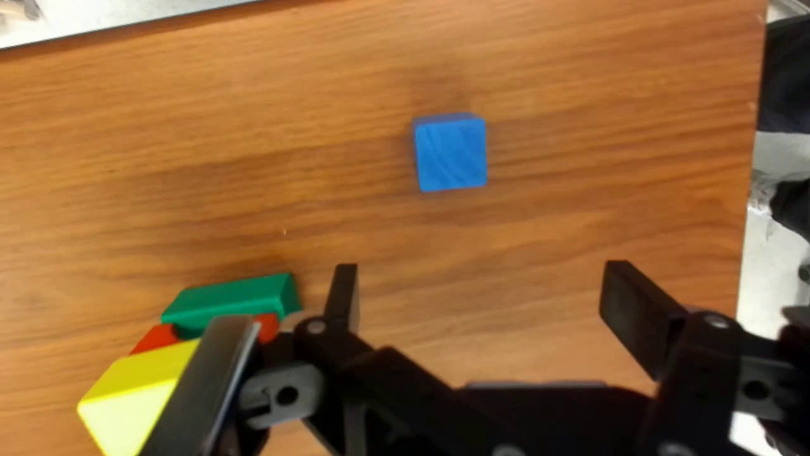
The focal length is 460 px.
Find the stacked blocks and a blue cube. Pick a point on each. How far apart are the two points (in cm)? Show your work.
Stacked blocks: at (152, 370), depth ≈ 17.2 cm
Blue cube: at (451, 152), depth ≈ 19.1 cm
Difference across the image ≈ 14.1 cm
Depth difference = 19.1 − 17.2 = 1.9 cm
Distance = √(difference across the image² + depth difference²) = √(14.1² + 1.9²) = 14.2 cm
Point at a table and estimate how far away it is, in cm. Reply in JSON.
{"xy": [252, 190], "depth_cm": 22.8}
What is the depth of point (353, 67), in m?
0.208
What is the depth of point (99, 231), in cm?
23.5
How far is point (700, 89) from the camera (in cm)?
21.2
